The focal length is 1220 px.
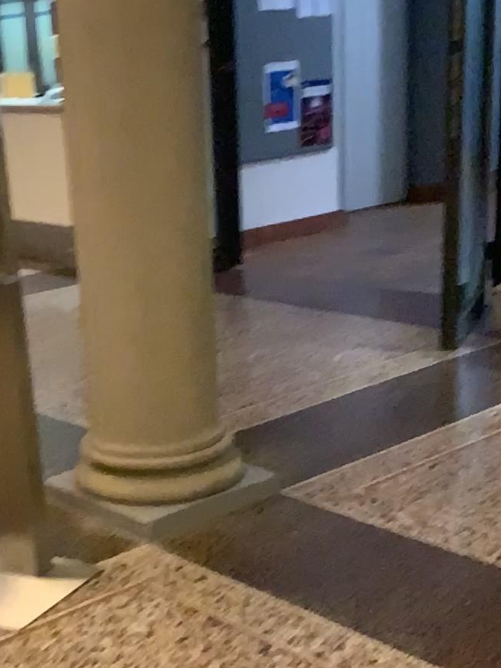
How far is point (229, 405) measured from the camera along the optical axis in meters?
4.49

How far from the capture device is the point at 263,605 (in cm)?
305

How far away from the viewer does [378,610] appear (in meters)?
3.01

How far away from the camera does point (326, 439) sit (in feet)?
13.8

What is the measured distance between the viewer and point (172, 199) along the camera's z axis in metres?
3.39

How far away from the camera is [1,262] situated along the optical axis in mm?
3034

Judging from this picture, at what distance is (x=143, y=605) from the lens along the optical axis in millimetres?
3066

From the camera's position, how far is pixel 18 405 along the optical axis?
10.5 feet

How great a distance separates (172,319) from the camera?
3496 millimetres
